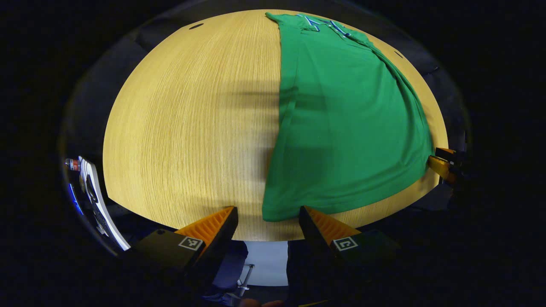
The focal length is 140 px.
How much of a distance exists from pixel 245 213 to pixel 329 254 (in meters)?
0.099

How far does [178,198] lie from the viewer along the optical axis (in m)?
0.129

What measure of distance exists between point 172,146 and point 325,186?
181 mm

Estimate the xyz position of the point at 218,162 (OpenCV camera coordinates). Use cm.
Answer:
(-5.6, 0.6, 13.3)

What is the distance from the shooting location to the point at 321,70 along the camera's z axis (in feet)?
0.464

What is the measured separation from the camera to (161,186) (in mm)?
128

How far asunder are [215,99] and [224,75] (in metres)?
0.041

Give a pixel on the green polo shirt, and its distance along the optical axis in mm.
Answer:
(341, 123), 140 mm

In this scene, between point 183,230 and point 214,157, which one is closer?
point 183,230

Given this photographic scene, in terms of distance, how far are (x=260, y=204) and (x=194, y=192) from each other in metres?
0.076

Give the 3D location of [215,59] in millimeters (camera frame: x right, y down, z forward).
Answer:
(-80, -154, 132)

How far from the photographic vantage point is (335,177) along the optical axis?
135mm

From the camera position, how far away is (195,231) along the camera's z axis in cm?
8.0

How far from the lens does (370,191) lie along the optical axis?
0.451 feet

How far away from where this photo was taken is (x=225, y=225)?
9.8cm

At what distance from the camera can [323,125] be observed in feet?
0.459

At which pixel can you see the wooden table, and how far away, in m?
(179, 128), 0.131 m

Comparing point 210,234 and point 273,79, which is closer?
point 210,234
